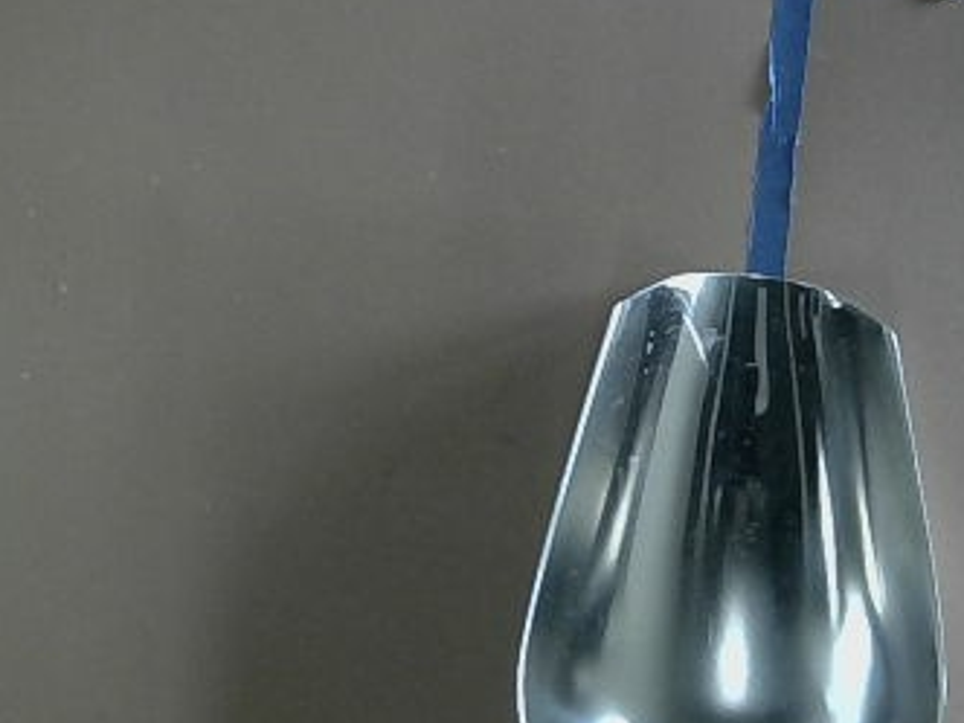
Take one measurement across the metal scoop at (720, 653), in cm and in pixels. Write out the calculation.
True span: about 9.8 cm
Endpoints: (521, 653), (939, 653)
Apparent span = 939 - 521 = 418 px
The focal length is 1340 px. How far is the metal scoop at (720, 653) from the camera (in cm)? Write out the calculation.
Depth = focal length * true span / apparent span = 1340 * 9.8 / 418 = 31.4 cm
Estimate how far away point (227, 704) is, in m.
0.354
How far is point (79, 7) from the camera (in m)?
0.360
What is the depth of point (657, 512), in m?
0.328
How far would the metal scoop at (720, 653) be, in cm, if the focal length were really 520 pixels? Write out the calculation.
Depth = focal length * true span / apparent span = 520 * 9.8 / 418 = 12.2 cm
